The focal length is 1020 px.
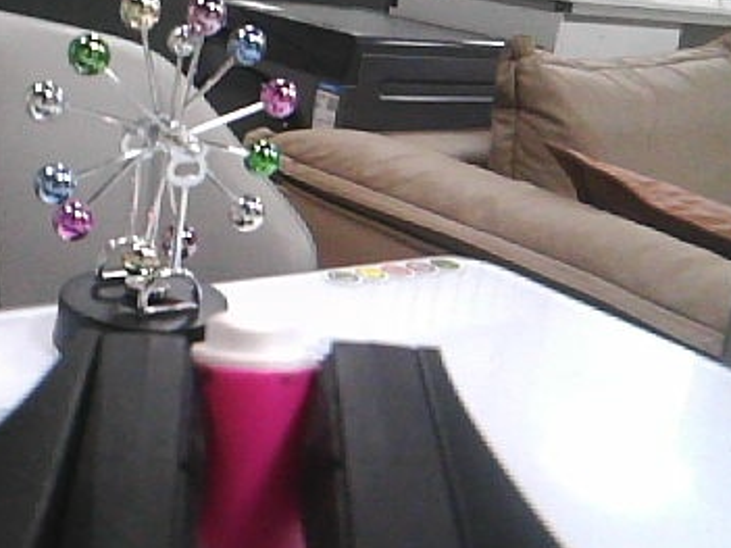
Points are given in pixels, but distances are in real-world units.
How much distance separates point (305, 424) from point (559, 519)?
434 millimetres

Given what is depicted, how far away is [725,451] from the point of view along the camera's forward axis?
2.053 feet

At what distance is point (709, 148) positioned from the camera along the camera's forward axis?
1903mm

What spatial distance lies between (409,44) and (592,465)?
1423 mm

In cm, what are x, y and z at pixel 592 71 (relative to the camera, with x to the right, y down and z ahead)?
(38.2, -34.3, 176.2)

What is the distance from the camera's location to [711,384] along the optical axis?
2.348 ft

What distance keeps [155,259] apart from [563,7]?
1.725 m

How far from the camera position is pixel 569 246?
4.318 feet

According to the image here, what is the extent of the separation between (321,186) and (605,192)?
428 millimetres

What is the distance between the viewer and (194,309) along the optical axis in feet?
1.997

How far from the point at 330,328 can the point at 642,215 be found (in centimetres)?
77.8

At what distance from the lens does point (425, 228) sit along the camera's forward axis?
143.8 cm

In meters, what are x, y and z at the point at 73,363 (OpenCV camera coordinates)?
(-0.030, 0.009, 0.103)

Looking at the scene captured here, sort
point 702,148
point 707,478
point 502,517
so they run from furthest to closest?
1. point 702,148
2. point 707,478
3. point 502,517

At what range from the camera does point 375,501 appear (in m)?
0.088

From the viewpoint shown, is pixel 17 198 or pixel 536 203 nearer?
pixel 17 198

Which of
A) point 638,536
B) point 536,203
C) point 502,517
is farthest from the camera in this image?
point 536,203

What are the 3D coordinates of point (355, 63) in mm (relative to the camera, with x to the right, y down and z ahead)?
(-18, -379, 1828)

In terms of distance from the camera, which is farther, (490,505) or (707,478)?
(707,478)

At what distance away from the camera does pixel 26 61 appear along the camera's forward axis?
82.5 cm

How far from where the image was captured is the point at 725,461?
611mm

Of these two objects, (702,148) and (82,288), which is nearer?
(82,288)

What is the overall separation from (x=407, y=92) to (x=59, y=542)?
188.8 centimetres
